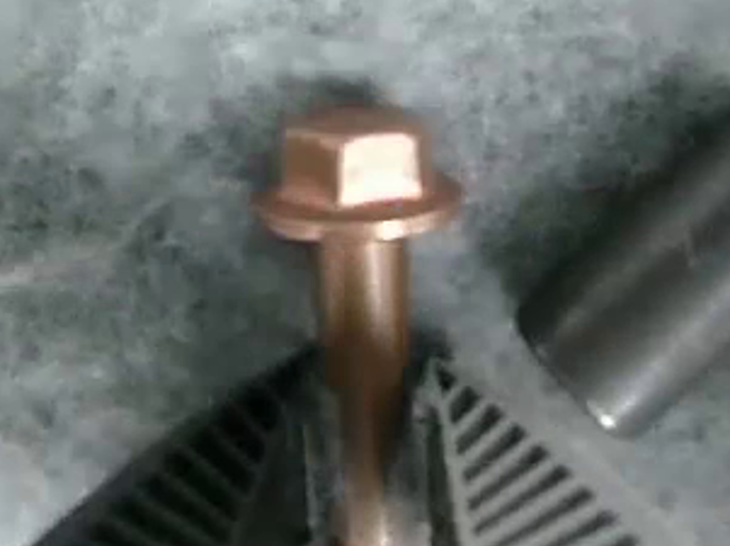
lens-to-pixel (481, 229) distance: 4.7 inches
lens-to-pixel (139, 425) distance: 4.9 inches
lens-to-pixel (379, 457) distance: 4.5 inches
lens-to-pixel (639, 285) distance: 4.2 inches
lens-to-pixel (86, 137) distance: 4.5 inches
